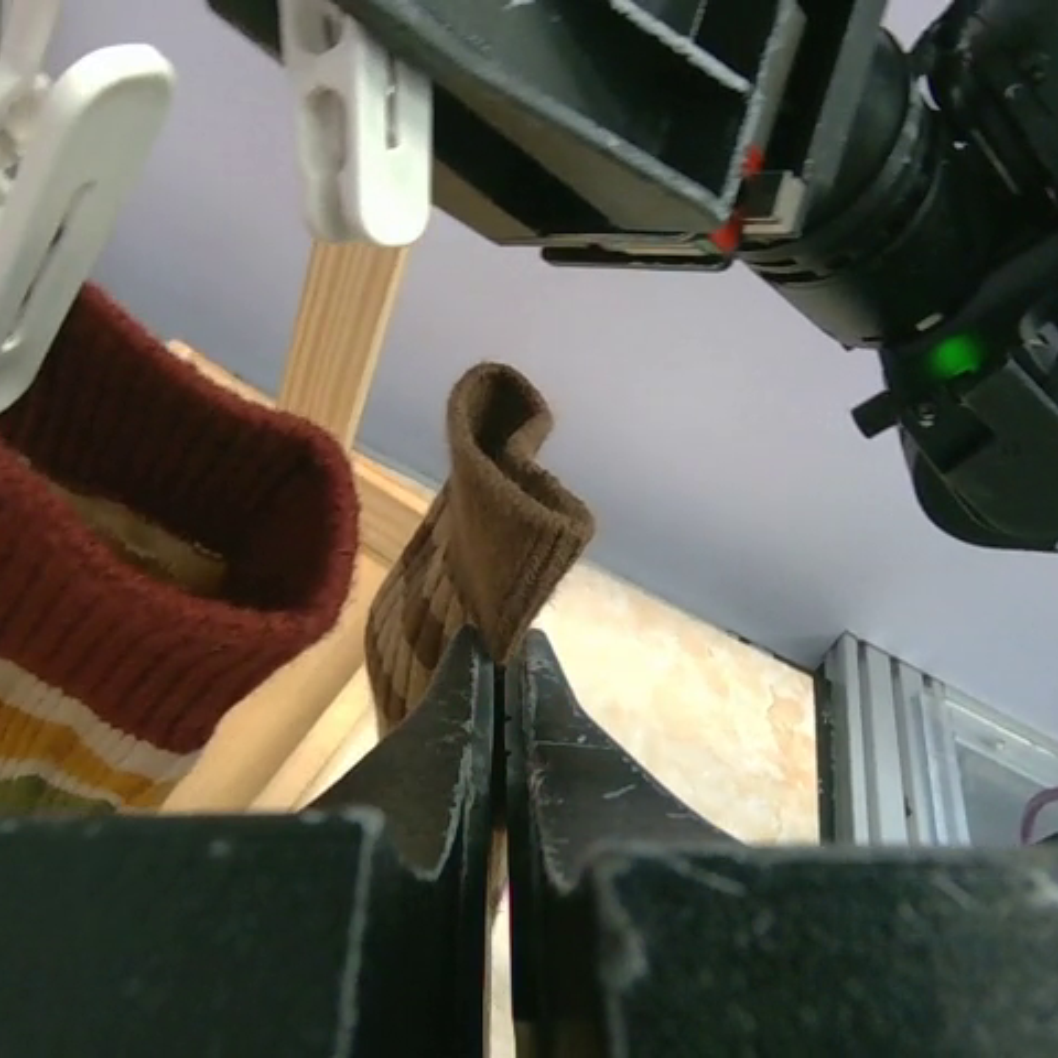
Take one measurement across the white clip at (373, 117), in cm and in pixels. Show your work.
Real size ~ 2.1 cm
Edge pixels: (298, 129), (431, 109)
Apparent size = sqrt((431 - 298)**2 + (129 - 109)**2) = 134 px
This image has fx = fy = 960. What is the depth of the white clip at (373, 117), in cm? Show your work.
Depth = focal length * real size / apparent size = 960 * 2.1 / 134 = 15.0 cm
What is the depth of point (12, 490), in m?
0.096
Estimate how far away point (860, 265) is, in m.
0.231
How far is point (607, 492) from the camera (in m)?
0.736
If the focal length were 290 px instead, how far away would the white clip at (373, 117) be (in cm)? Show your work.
Depth = focal length * real size / apparent size = 290 * 2.1 / 134 = 4.5 cm
